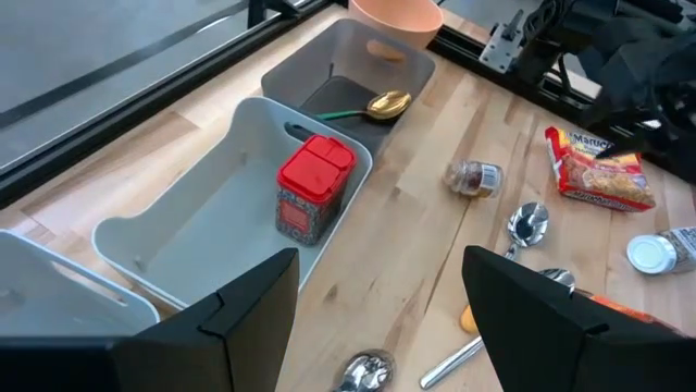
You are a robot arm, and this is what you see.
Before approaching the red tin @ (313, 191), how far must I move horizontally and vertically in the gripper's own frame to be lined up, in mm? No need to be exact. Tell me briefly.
Go 40 mm left and 33 mm down.
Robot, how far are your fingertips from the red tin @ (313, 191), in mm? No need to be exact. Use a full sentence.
Measured from the fingertips, the red tin @ (313, 191) is 175 mm away.
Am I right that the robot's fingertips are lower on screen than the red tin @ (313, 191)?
Yes.
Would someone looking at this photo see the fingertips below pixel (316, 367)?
No.
